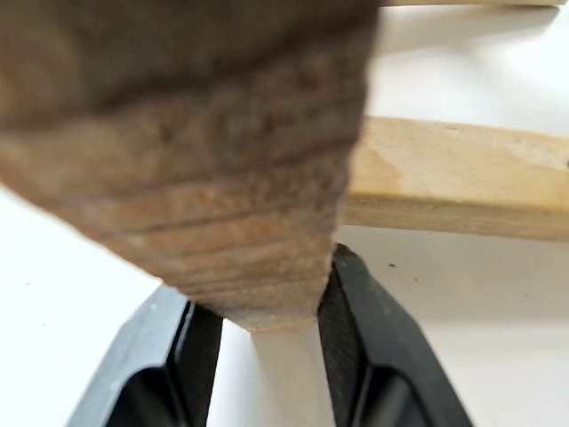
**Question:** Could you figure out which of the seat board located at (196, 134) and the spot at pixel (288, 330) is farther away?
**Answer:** I'd go with the spot at pixel (288, 330).

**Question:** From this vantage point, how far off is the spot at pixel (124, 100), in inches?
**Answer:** Close to 1.3 inches.

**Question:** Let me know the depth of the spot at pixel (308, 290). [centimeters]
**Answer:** 6.8 centimeters.

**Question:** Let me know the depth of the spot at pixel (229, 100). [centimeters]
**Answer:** Its depth is about 3.3 centimeters.

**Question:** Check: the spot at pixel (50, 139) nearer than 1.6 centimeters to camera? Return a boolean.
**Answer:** false

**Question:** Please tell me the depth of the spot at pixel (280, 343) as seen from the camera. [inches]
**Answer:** 3.7 inches or so.

